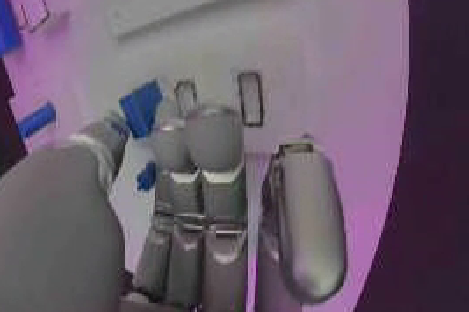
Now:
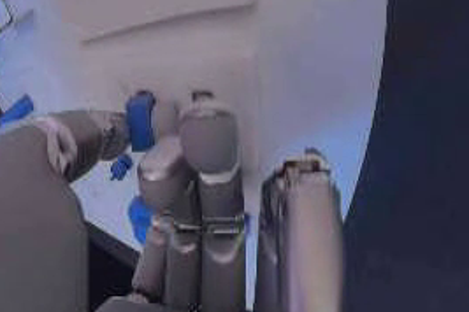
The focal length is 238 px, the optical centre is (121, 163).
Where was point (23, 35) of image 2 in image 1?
[54, 37]
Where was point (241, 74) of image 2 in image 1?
[284, 53]
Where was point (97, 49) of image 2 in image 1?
[134, 45]
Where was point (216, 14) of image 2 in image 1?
[259, 0]
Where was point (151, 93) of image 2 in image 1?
[193, 84]
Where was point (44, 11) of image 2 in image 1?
[81, 9]
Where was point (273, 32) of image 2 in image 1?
[311, 13]
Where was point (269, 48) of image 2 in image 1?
[309, 28]
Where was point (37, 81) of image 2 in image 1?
[62, 85]
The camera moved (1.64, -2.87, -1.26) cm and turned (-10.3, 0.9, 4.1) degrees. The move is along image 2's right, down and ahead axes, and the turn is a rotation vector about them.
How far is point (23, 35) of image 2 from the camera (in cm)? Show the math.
In image 1: (54, 37)
Lens distortion: too large to triangulate
Depth ≈ 19.5 cm
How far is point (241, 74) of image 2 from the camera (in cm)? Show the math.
In image 1: (284, 53)
Lens distortion: too large to triangulate
Depth ≈ 9.2 cm
